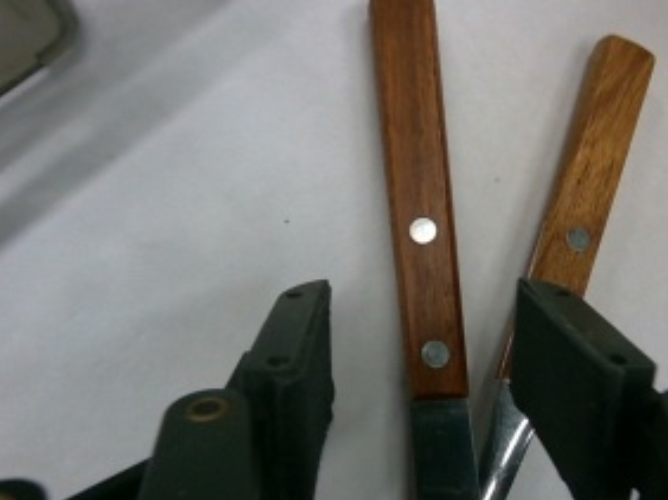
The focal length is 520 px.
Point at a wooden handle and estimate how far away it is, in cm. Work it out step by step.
Location: (425, 302)
Endpoints: (389, 201), (451, 196)
Apparent size = √((451 − 389)² + (201 − 196)²) = 62 px
Physical size ≈ 1.4 cm
Depth = focal length × physical size / apparent size = 520 × 1.4 / 62 = 11.7 cm
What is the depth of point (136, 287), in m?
0.111
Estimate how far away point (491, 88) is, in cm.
13.7
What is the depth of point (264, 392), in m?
0.068
